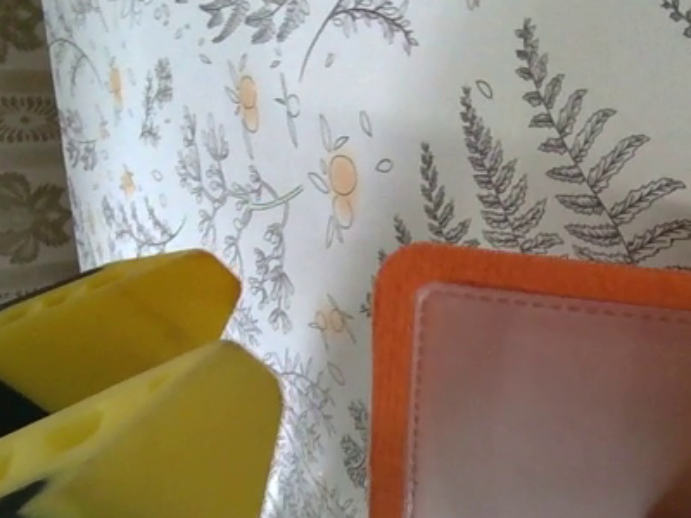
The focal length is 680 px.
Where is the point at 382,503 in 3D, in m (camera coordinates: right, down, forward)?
(0.006, 0.040, 0.107)

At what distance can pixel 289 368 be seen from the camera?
0.768 feet

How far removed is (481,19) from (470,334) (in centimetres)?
7.1

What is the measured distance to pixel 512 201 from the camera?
0.135 m

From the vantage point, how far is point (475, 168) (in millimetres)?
142

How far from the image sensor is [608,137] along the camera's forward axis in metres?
0.113

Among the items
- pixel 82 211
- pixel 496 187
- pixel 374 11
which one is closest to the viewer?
pixel 496 187

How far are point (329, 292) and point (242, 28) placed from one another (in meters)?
0.088

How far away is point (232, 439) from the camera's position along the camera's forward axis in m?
0.105

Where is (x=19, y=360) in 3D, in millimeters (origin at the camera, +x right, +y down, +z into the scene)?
(-77, 24, 167)

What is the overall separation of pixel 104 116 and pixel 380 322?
304 mm

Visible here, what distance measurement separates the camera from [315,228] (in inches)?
7.99

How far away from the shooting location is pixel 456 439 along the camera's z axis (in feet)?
0.323

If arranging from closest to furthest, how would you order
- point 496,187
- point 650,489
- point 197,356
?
1. point 650,489
2. point 197,356
3. point 496,187

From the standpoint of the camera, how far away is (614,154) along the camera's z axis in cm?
11.3

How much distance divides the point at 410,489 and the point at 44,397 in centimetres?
10.6

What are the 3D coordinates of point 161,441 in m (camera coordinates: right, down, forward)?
(-0.026, 0.026, 0.097)

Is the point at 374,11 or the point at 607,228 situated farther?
the point at 374,11

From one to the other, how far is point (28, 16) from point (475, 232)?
460 millimetres

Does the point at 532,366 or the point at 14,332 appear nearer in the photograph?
the point at 532,366

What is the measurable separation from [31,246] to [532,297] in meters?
0.520

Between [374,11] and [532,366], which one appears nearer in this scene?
[532,366]

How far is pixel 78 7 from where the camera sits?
1.211ft
